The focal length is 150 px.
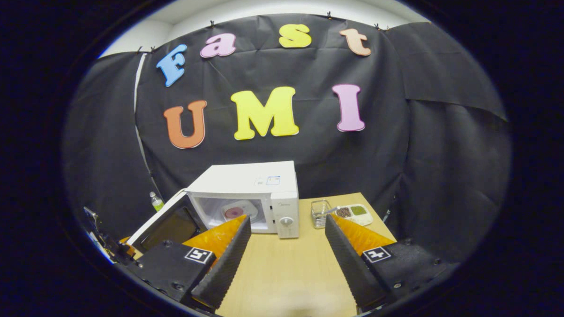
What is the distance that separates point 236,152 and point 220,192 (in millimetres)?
386

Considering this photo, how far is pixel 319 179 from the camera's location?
864 millimetres

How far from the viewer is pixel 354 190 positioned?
88.1cm

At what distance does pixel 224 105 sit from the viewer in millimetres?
727

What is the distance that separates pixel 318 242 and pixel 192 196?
0.51 metres

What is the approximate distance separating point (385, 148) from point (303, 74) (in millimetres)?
695

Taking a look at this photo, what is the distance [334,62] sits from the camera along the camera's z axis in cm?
64.6

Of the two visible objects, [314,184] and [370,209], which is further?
[314,184]

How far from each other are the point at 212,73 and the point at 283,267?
1075 mm

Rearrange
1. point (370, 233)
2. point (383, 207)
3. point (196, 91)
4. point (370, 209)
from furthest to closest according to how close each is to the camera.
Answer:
point (383, 207) → point (196, 91) → point (370, 209) → point (370, 233)

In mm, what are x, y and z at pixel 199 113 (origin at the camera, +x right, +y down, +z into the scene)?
(-469, -292, 734)

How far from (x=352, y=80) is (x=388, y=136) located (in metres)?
0.43

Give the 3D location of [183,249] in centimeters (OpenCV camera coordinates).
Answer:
(-6.2, 6.5, 6.2)

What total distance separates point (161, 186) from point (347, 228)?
50.90 inches

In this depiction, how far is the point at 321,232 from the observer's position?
0.53 meters

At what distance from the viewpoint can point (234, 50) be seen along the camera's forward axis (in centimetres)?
61.6

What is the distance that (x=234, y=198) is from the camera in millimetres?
475

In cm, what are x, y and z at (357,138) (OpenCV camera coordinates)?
(42.9, -12.9, 77.2)

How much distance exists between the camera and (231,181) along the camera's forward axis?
0.56 meters

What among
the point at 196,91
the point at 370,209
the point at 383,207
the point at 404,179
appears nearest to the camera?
the point at 370,209

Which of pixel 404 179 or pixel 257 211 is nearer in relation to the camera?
pixel 257 211

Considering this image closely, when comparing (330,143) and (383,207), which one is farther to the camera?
(383,207)

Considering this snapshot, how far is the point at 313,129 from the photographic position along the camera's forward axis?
2.555 feet
